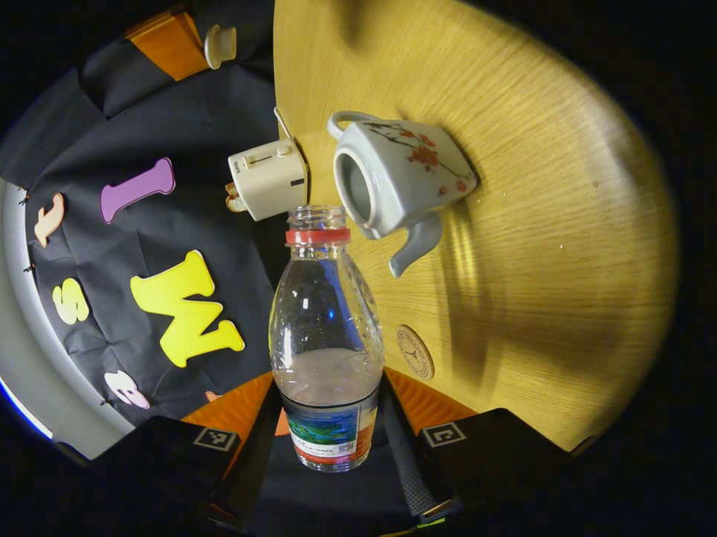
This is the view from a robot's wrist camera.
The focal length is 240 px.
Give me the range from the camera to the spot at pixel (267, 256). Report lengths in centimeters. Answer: Approx. 59.9 cm
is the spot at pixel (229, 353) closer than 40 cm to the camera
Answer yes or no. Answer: No
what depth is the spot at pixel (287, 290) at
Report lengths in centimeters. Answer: Approx. 10.0 cm
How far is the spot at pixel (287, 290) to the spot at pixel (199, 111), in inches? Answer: Approx. 31.1 in
